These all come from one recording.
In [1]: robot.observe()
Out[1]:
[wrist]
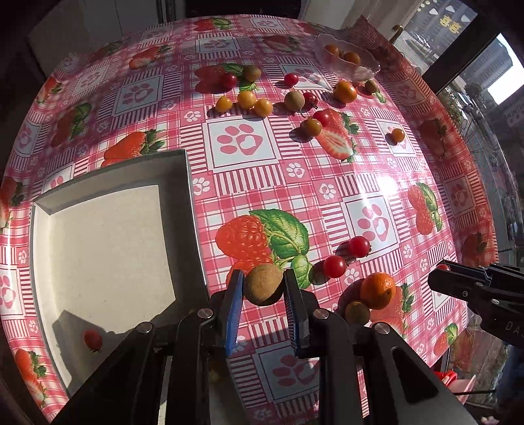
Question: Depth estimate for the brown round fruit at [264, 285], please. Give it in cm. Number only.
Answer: 10.8

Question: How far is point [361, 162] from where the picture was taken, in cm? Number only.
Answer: 22.8

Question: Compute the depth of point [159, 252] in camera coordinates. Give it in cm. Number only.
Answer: 16.4

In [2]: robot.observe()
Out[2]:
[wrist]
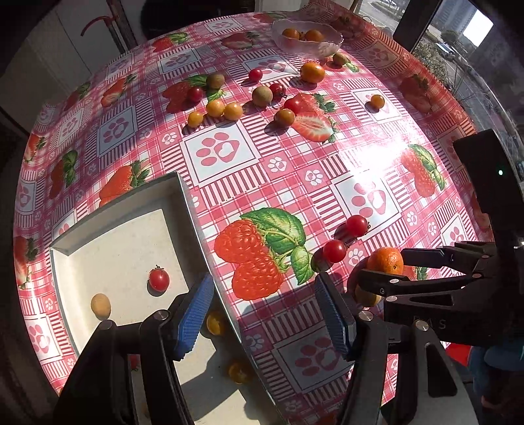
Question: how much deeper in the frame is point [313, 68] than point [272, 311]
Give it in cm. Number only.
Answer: 3.9

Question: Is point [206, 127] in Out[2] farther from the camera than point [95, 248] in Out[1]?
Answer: Yep

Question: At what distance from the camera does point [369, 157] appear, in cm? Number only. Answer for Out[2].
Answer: 21.7

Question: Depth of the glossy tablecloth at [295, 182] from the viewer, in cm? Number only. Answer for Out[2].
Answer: 20.6

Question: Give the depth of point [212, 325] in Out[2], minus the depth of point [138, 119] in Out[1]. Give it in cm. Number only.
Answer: -4.1

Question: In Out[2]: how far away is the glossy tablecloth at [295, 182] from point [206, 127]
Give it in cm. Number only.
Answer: 12.7

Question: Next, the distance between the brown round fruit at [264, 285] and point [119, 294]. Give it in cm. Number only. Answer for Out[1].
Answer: 14.5

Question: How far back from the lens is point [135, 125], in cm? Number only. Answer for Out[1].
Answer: 19.1

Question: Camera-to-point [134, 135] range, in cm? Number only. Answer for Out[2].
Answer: 21.6

